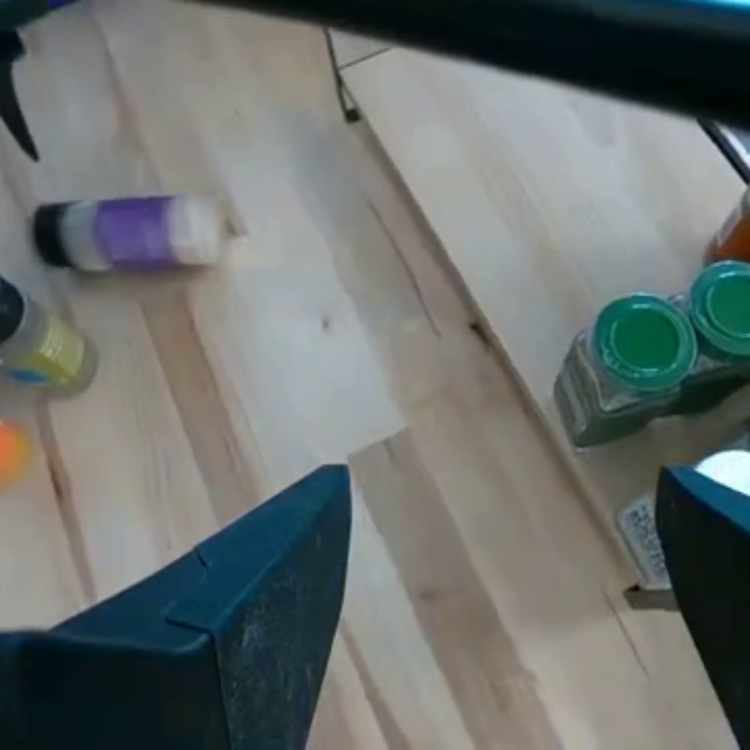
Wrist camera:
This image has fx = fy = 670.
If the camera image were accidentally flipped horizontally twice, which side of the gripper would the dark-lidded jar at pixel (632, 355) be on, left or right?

right

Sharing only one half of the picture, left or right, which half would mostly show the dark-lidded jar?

right

